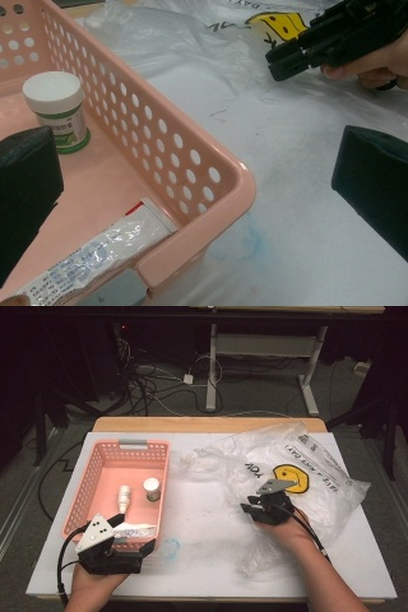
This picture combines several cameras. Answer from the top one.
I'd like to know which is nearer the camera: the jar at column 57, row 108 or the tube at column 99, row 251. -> tube
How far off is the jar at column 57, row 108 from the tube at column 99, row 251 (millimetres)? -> 104
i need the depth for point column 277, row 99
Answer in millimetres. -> 324
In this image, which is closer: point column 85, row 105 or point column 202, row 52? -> point column 85, row 105
